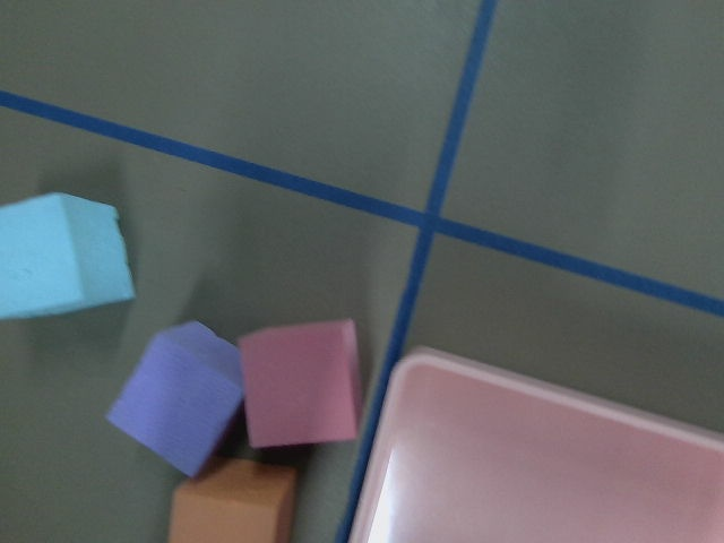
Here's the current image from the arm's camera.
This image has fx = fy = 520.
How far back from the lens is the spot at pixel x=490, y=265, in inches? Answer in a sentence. Measured from the camera, the spot at pixel x=490, y=265 is 13.2 inches away.
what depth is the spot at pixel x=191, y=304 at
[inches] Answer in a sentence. Measured from the camera, the spot at pixel x=191, y=304 is 13.6 inches away.
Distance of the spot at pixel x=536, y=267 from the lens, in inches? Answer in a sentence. The distance from the camera to the spot at pixel x=536, y=267 is 13.2 inches.
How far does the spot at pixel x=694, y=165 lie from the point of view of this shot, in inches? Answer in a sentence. The depth of the spot at pixel x=694, y=165 is 13.0 inches.
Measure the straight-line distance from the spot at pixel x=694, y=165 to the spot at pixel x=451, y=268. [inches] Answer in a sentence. A straight line from the spot at pixel x=694, y=165 to the spot at pixel x=451, y=268 would be 6.5 inches long.
